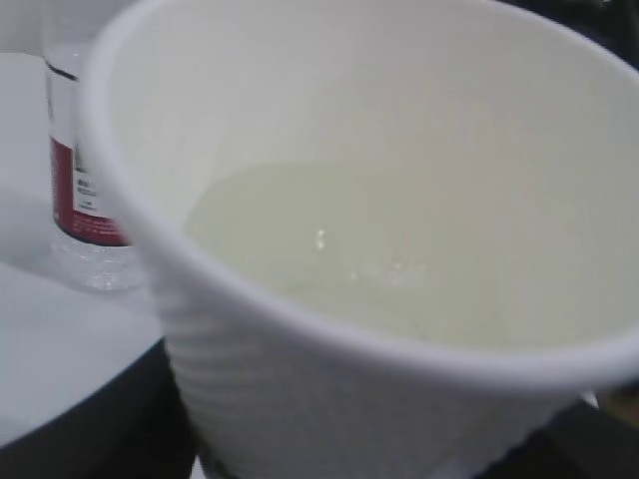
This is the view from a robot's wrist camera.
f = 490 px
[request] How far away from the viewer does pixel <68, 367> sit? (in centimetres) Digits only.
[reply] 22.9
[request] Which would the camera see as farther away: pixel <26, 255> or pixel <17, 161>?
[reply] pixel <17, 161>
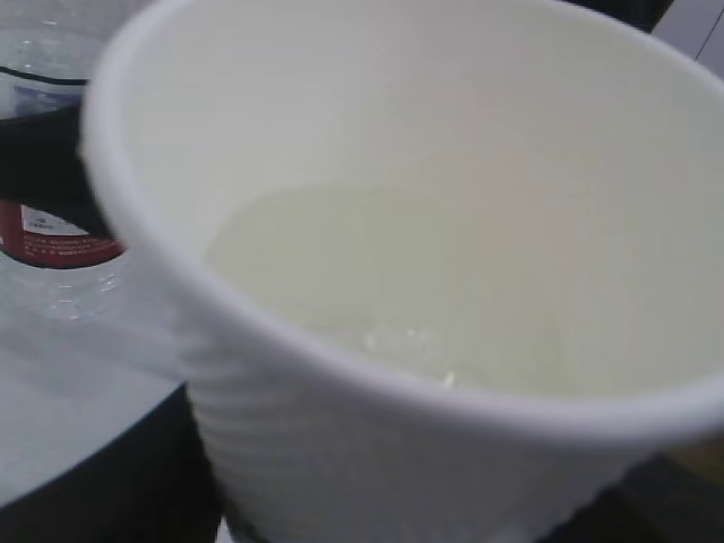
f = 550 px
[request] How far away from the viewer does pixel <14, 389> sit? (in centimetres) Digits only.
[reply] 22.8
